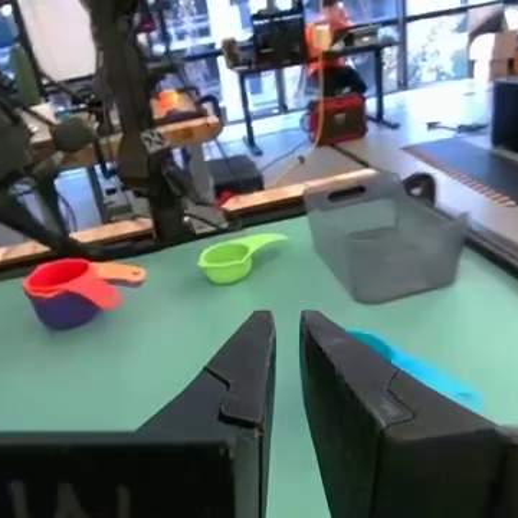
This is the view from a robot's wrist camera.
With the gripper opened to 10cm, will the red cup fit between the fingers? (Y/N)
Y.
